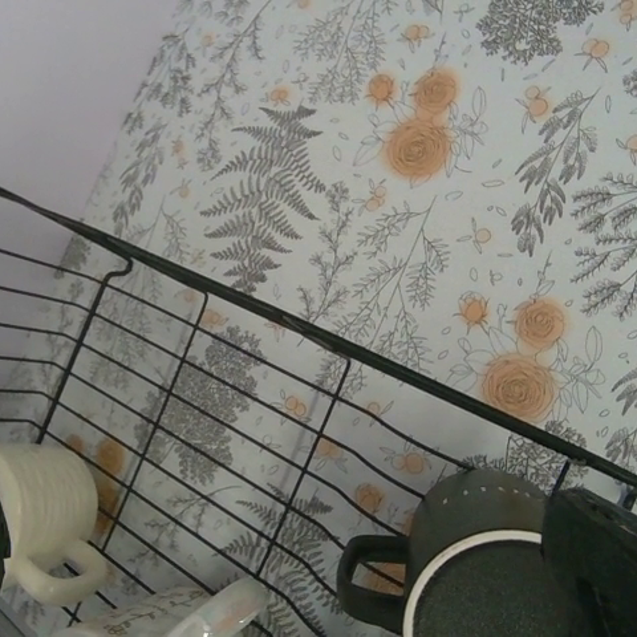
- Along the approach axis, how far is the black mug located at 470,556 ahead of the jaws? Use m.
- 0.081 meters
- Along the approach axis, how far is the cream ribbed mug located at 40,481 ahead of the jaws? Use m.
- 0.230 meters
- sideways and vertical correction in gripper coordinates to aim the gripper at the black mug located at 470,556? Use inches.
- 2.9 inches to the right / 3.8 inches down
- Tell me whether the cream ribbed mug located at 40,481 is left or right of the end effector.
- left
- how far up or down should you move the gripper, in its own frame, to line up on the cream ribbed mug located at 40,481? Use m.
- 0.192 meters down
